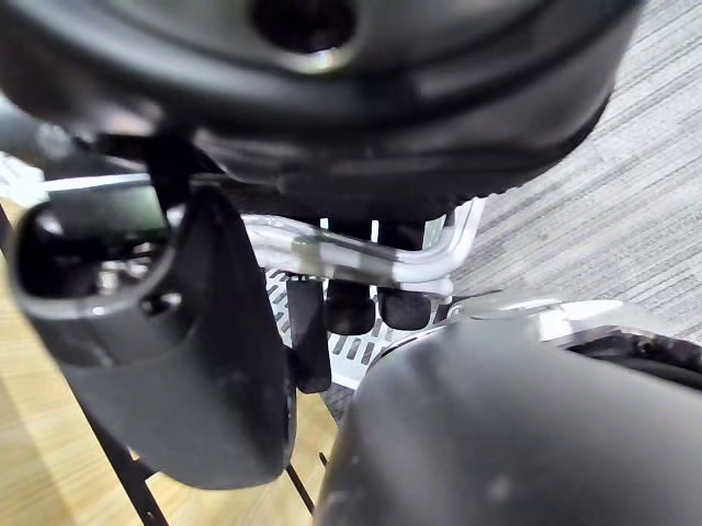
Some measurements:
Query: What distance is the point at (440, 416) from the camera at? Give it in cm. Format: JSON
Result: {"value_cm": 7.3}
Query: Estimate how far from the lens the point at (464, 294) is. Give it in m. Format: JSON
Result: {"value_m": 0.706}
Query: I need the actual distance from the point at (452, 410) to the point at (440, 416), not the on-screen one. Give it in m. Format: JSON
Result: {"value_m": 0.003}
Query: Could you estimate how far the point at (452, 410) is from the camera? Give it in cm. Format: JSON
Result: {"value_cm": 7.4}
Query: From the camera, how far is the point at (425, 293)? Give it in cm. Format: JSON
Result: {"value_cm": 10.7}
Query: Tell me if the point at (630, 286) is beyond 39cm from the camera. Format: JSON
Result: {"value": true}
